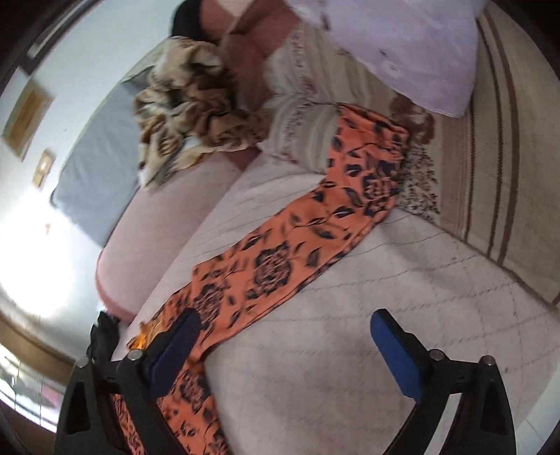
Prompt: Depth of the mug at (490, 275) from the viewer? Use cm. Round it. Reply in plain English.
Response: I can't answer that: there isn't a mug in the photo.

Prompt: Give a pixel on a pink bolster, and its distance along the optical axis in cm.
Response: (154, 224), 59 cm

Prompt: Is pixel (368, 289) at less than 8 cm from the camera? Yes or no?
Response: no

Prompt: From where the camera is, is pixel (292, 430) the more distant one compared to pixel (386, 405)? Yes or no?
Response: yes

